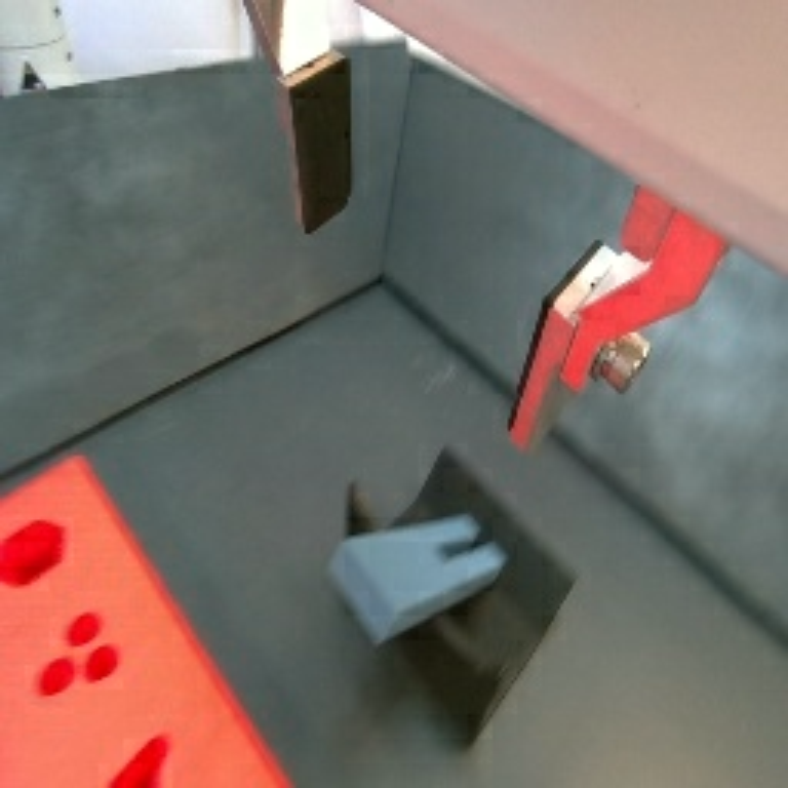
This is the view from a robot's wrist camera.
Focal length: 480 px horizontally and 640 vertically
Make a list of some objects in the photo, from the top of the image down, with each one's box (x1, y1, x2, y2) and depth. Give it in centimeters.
1. red board with holes: [0, 459, 289, 788], 25.4 cm
2. blue plastic block: [329, 514, 505, 643], 24.0 cm

